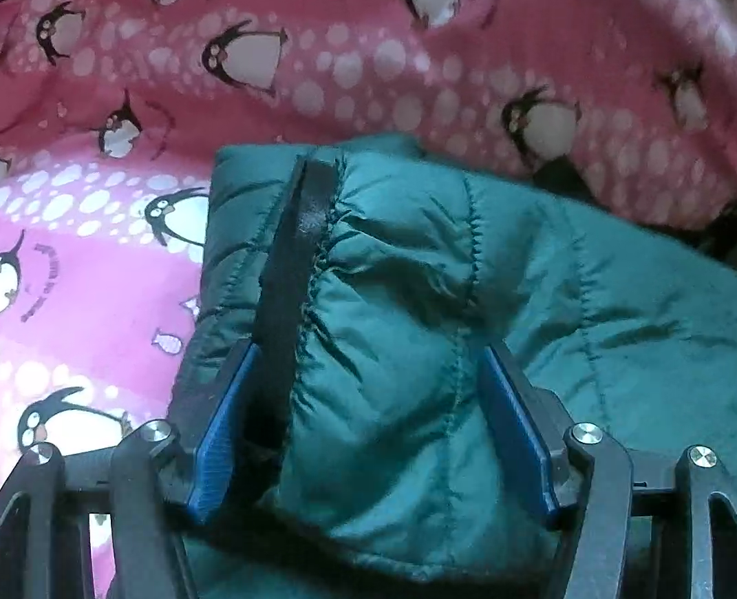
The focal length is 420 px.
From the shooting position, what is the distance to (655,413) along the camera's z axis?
116mm

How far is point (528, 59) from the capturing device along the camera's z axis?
0.21 m

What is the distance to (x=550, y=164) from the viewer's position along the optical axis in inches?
9.42

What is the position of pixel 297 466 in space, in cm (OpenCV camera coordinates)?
(-1.7, 4.1, 9.8)

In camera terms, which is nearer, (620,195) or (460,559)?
(460,559)

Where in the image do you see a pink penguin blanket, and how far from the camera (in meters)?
(31, 226), 0.189 meters

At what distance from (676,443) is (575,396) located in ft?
0.14

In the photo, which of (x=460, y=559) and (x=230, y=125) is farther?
(x=230, y=125)

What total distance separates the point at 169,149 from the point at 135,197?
0.05 metres

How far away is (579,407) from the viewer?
0.12 m

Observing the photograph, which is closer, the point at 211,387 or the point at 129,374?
the point at 211,387

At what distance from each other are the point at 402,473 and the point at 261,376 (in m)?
0.04

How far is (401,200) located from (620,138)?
0.19 metres

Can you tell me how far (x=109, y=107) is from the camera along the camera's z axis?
24.1cm

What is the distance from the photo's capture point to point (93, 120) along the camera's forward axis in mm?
241

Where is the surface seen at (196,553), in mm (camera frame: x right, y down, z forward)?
(-50, 77, 103)

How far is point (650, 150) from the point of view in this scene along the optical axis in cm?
22.3

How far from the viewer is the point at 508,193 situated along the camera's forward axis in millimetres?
144
